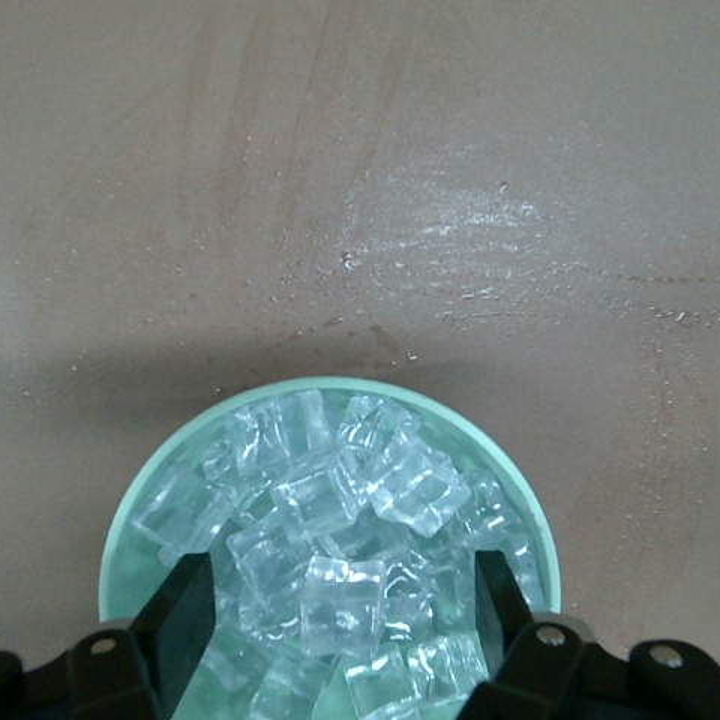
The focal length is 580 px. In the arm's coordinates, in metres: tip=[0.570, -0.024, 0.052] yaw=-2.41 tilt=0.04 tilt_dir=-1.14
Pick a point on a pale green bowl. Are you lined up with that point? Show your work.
Pale green bowl: at (140, 509)
Going straight down, the gripper lands at: (345, 549)
Error right in the image ≈ -0.058 m
Error up in the image ≈ 0.018 m
Image right, in the arm's axes = (cos(yaw), sin(yaw)) = (cos(-2.41), sin(-2.41)) = (-0.744, -0.668)
Image up, in the arm's axes = (-sin(yaw), cos(yaw)) = (0.668, -0.744)
Move = error right × image right + error up × image up = -0.058 × (-0.744, -0.668) + 0.018 × (0.668, -0.744) = (0.055, 0.025) m
Target = tip + move = (0.570, -0.024) + (0.055, 0.025) = (0.625, 0.001) m
Distance to move = √(0.055² + 0.025²) = 0.060 m
Lined up (within 0.02 m)? 0.060 ≥ 0.02, so no
